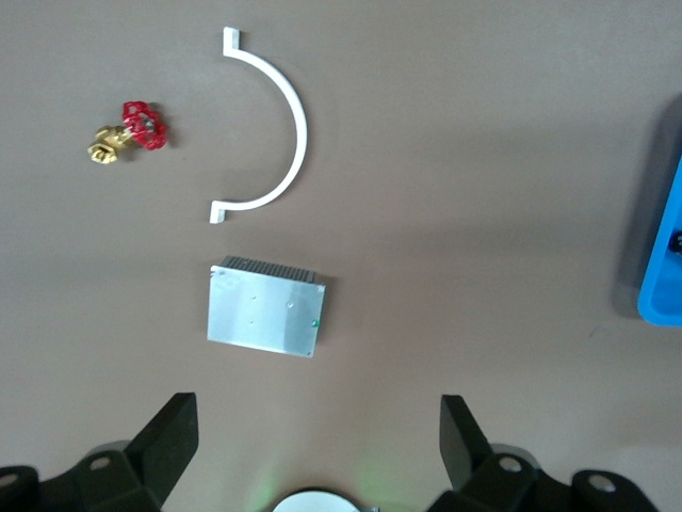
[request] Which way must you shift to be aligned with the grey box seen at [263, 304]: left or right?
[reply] left
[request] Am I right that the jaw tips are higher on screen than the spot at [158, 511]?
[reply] yes
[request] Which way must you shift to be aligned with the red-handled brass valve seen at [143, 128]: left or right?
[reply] left
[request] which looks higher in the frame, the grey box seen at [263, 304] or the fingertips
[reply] the grey box seen at [263, 304]
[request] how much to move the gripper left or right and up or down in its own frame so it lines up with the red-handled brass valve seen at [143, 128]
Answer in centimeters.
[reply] left 19.0 centimeters; up 17.1 centimeters
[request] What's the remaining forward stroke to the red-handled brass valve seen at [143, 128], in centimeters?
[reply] 25.8 centimeters
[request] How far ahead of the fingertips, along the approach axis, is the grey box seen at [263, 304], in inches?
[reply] 12.4 inches
